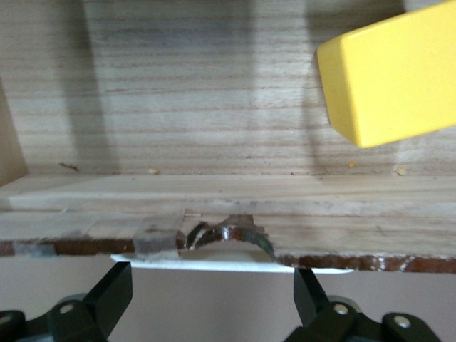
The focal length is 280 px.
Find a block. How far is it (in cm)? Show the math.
Location: (388, 70)
Endpoints: (382, 21), (412, 136)
Apparent span = √((412 - 382)² + (136 - 21)²) = 119 px
Physical span ≈ 4.8 cm
Distance = focal length · physical span / apparent span = 280 · 4.8 / 119 = 11.3 cm
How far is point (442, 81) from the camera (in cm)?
11.0
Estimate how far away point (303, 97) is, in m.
0.164
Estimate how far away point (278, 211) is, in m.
0.148
